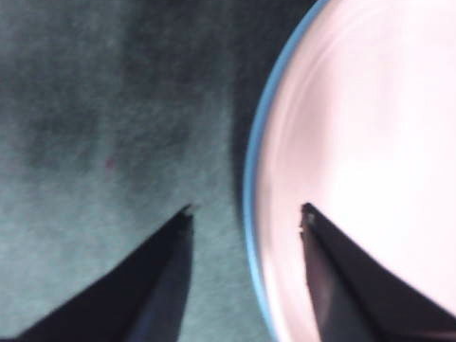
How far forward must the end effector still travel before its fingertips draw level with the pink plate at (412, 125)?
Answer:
6.9 centimetres
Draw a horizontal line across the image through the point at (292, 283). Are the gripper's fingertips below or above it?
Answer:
above
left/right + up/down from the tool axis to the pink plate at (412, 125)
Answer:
7.0 centimetres right, 0.1 centimetres up
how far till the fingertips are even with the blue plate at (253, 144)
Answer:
2.4 centimetres
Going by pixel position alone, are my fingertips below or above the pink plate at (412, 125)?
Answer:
below
